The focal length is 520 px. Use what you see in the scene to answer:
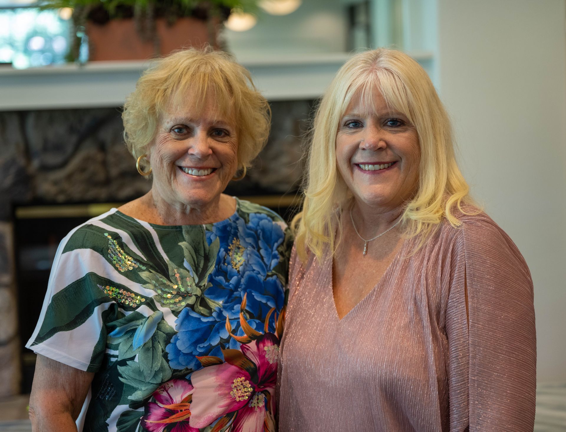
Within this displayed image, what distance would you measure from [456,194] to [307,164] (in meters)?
0.49

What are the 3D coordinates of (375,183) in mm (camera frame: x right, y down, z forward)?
(221, -79, 1237)

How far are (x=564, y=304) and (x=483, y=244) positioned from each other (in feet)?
4.85

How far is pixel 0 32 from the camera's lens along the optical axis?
260cm

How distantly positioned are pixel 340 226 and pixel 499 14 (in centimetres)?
143

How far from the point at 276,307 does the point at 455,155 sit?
2.04ft

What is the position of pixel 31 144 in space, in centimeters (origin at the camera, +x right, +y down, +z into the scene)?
(-124, -35, 254)

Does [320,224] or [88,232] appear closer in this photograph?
[88,232]

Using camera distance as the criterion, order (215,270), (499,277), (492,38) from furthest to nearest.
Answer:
1. (492,38)
2. (215,270)
3. (499,277)

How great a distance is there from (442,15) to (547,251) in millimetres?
1136

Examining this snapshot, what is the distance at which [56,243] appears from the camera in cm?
270

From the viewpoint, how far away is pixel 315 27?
119 inches

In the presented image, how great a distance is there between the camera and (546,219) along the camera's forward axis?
90.0 inches

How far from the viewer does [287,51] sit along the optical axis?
299cm

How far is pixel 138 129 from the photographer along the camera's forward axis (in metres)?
1.28

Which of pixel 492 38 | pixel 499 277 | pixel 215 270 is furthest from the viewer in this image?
pixel 492 38

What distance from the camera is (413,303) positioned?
3.73 ft

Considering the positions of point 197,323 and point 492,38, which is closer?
point 197,323

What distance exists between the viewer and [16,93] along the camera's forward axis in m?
2.38

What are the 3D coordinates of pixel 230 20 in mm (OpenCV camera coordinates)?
(-289, -1084, 2869)

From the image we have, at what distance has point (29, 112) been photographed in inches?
98.7

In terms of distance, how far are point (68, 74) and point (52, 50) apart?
335 mm
